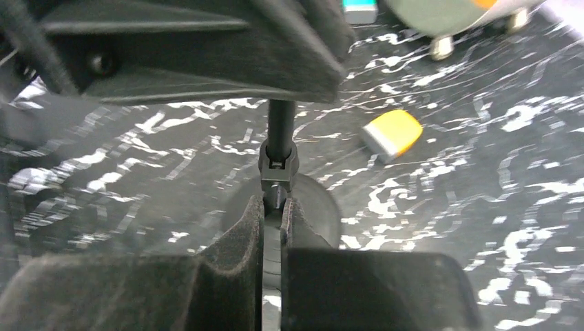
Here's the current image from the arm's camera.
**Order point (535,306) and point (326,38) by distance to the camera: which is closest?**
point (326,38)

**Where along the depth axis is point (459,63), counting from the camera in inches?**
15.0

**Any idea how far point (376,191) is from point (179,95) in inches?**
9.7

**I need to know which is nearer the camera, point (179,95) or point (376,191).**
point (179,95)

